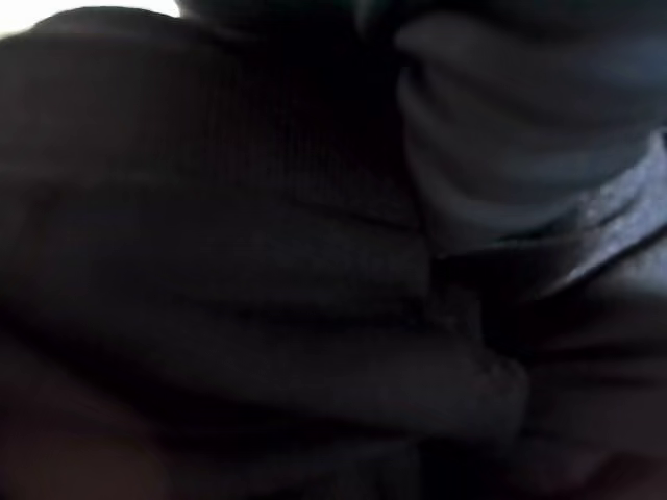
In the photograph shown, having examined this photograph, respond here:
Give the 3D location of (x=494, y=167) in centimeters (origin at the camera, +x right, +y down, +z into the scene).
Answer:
(3.3, -2.2, 7.0)

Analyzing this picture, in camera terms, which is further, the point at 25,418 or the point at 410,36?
the point at 25,418

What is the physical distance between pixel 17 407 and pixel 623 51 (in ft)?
0.579

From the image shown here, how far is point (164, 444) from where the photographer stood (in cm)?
9.2

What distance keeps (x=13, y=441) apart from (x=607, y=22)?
171 mm

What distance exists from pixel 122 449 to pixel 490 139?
0.117 meters

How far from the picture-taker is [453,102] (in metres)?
0.066

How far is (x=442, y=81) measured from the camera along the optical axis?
65mm

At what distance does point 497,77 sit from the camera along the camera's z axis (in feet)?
0.200

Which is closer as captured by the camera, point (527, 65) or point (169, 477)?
point (527, 65)

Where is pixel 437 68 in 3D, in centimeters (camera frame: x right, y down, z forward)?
(1.9, -4.0, 6.4)

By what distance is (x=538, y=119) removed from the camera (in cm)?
6.3

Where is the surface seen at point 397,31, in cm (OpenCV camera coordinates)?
(1.1, -4.6, 6.4)

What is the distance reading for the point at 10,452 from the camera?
85 mm

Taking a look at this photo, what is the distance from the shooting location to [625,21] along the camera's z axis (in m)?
0.064

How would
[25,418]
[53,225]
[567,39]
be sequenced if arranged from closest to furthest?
[567,39]
[25,418]
[53,225]

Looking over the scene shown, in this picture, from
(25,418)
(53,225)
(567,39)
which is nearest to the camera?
(567,39)

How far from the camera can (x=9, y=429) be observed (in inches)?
3.34

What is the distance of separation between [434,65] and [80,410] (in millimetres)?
120

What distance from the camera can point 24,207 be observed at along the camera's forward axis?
0.112 meters

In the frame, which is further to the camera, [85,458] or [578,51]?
[85,458]
